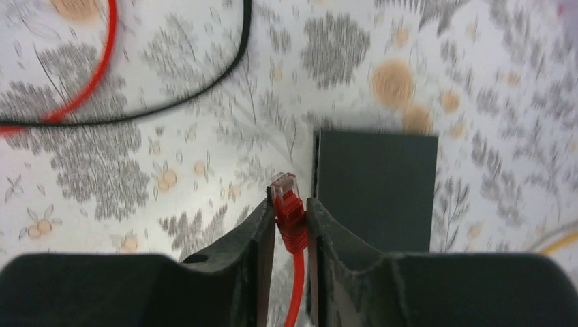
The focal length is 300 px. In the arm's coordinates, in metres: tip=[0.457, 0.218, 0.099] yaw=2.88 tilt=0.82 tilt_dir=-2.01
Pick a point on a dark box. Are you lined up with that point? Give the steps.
Dark box: at (374, 168)
Spot straight below the gripper: (290, 203)
Gap right in the picture ≈ 0.078 m
Gap up in the picture ≈ 0.010 m
Picture right, in the arm's axes = (cos(yaw), sin(yaw)) = (cos(2.88), sin(2.88)) = (-0.966, 0.259)
Picture up, in the arm's axes = (-sin(yaw), cos(yaw)) = (-0.259, -0.966)
Move = gap right × picture right + gap up × picture up = 0.078 × (-0.966, 0.259) + 0.010 × (-0.259, -0.966) = (-0.078, 0.011) m
Goal = tip + move = (0.457, 0.218) + (-0.078, 0.011) = (0.379, 0.229) m
Length of the move = √((-0.078)² + 0.011²) = 0.079 m
Lined up (within 0.02 m)? 0.079 ≥ 0.02, so no
